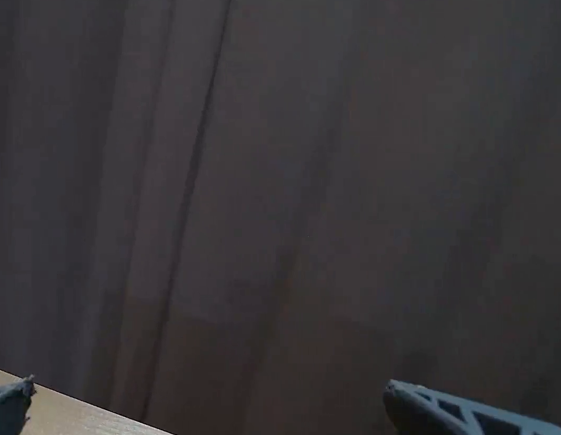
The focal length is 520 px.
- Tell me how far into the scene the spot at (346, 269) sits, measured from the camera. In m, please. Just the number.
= 0.825
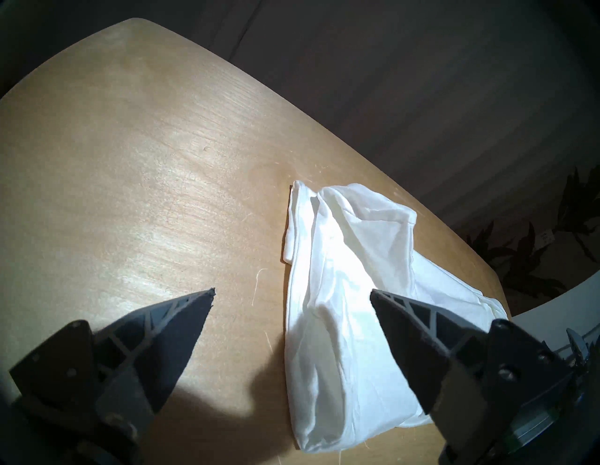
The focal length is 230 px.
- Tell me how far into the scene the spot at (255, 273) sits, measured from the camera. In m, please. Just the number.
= 0.155
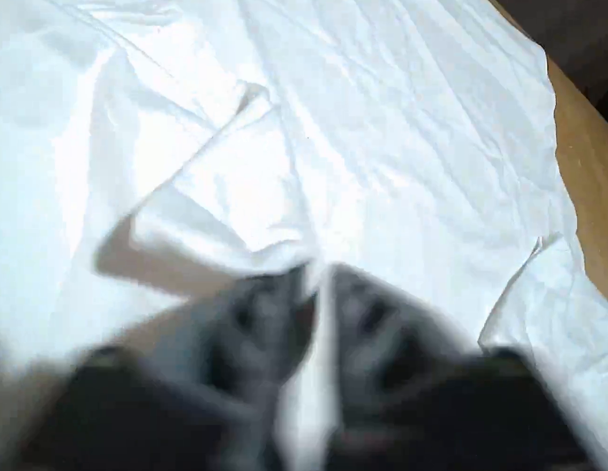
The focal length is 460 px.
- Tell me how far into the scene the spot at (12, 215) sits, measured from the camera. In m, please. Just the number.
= 0.119
